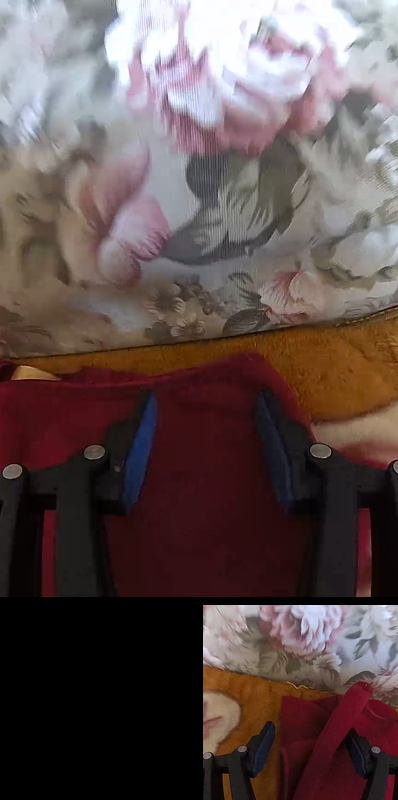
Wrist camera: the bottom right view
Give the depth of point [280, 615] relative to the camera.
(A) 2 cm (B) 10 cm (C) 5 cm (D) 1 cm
(B)

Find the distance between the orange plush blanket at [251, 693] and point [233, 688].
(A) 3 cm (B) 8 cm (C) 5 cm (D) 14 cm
(A)

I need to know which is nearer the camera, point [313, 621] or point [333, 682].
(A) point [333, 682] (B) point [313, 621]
(B)

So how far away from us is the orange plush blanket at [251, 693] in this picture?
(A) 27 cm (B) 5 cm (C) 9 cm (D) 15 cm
(D)

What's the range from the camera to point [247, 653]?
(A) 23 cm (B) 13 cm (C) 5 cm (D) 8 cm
(B)

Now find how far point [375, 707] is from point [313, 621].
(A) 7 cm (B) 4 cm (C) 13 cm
(C)

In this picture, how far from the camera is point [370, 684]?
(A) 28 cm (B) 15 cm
(B)

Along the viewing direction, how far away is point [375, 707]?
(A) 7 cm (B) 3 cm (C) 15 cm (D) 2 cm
(C)

